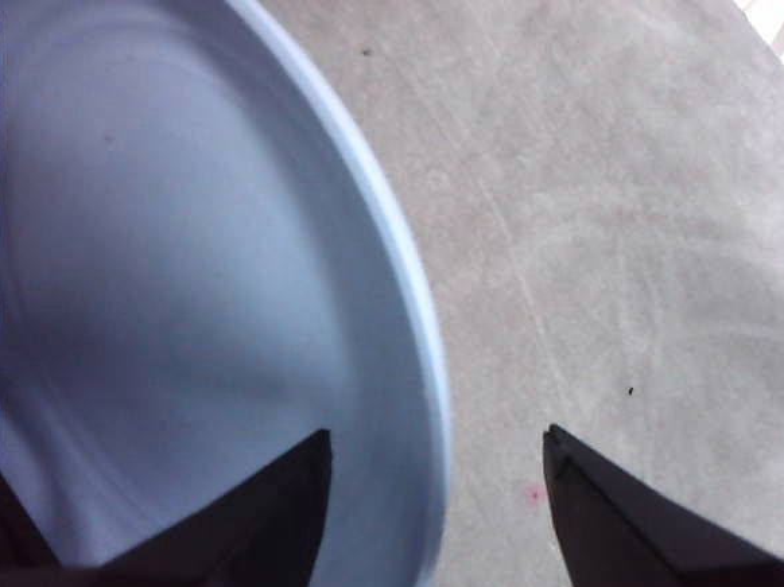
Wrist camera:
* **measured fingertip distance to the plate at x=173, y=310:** 91 mm
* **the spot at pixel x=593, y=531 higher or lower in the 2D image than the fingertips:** lower
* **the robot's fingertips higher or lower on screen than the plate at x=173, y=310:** lower
